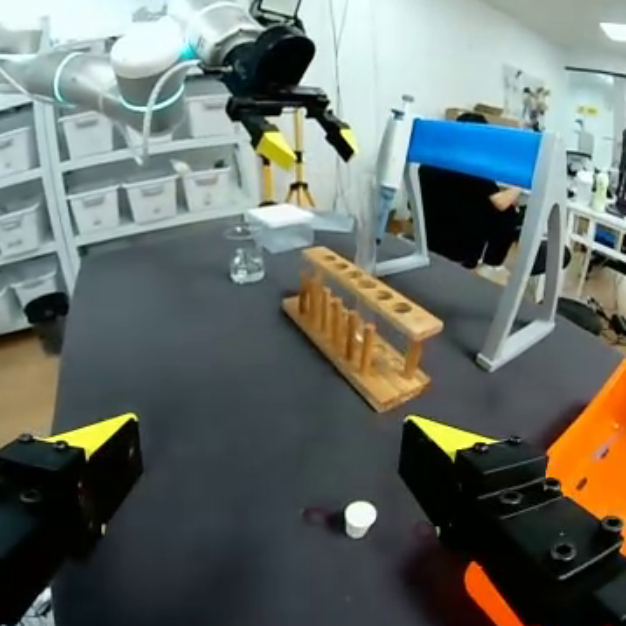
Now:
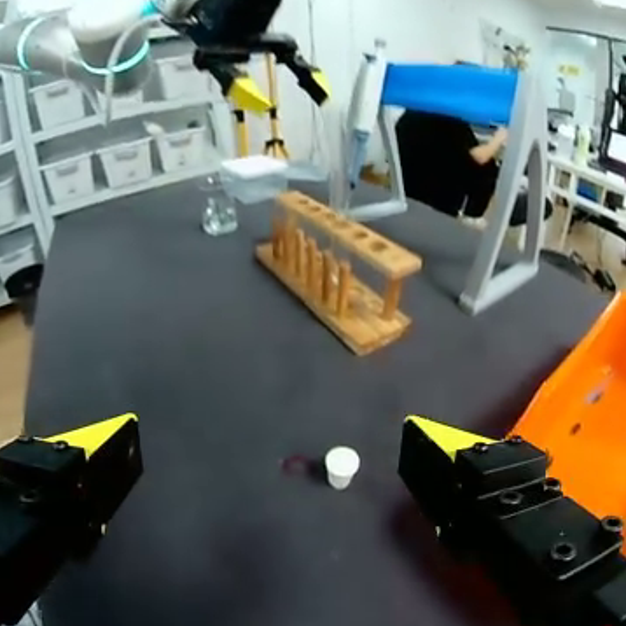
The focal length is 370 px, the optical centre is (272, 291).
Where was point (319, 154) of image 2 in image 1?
[342, 200]
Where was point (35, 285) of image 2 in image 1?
[57, 314]
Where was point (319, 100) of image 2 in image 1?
[346, 156]
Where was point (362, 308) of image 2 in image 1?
[384, 366]
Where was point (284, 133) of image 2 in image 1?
[308, 177]
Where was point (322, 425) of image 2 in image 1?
[341, 479]
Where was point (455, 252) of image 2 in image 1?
[475, 310]
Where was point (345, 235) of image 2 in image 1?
[370, 294]
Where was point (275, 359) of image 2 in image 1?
[298, 412]
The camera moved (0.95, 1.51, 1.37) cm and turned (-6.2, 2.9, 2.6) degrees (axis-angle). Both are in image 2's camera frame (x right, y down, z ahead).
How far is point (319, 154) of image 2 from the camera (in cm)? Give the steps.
Same point in image 1: (342, 200)
Lens distortion: too large to triangulate
Estimated depth ≈ 285.5 cm
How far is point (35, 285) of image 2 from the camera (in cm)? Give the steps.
Same point in image 1: (57, 314)
Lens distortion: too large to triangulate
Estimated depth ≈ 163.2 cm
